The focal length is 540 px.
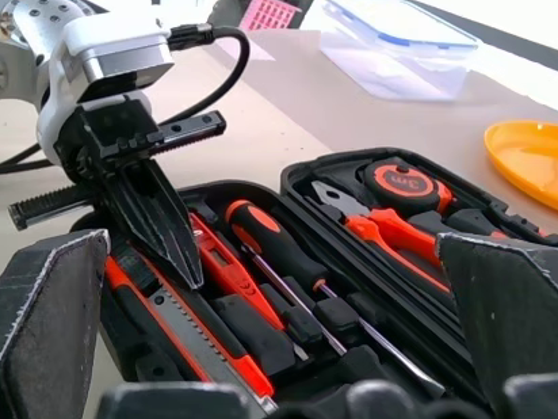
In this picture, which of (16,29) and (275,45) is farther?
(275,45)

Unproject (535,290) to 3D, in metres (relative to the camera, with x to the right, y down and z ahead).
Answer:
(0.035, 0.011, 0.075)

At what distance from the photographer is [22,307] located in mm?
63

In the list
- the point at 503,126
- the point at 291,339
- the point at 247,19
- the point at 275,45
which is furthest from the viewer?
the point at 247,19

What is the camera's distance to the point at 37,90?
29.1cm

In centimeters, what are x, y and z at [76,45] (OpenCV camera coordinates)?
(-8.4, -6.8, 21.8)

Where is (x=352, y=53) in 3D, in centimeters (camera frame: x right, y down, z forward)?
(9.7, -20.7, 72.9)

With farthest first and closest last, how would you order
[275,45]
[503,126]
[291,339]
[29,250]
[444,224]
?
[275,45] → [503,126] → [444,224] → [291,339] → [29,250]

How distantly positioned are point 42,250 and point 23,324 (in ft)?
0.06

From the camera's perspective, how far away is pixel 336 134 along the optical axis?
54.9 centimetres

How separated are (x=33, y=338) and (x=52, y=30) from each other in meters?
0.26

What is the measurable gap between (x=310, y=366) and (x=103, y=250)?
0.18 meters

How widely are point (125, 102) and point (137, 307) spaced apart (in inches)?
3.97

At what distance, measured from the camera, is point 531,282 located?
76 mm

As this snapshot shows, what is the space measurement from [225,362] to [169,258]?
6.0 cm

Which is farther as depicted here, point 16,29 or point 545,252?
point 16,29

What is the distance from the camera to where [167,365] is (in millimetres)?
226

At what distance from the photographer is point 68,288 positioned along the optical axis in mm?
78

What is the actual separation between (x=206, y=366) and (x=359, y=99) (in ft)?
1.59

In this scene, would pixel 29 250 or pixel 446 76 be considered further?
pixel 446 76

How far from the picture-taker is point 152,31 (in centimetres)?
23.4

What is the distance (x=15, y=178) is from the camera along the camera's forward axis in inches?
14.49

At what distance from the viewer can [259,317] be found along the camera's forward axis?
26.6cm
